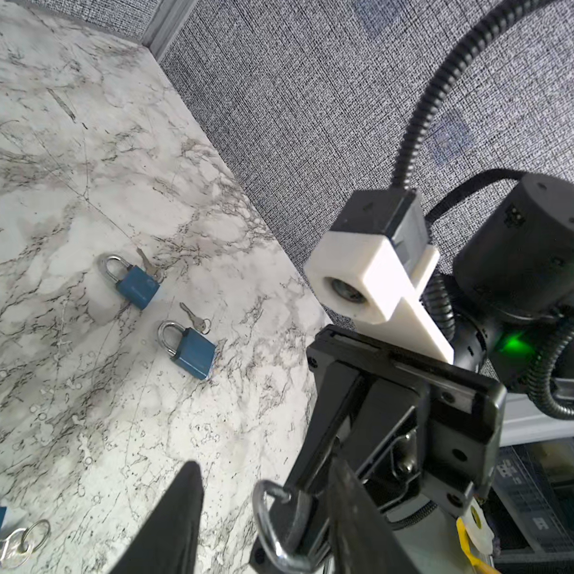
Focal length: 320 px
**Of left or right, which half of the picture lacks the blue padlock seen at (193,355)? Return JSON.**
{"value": "right"}

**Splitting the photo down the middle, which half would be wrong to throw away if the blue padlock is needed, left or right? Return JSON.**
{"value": "left"}

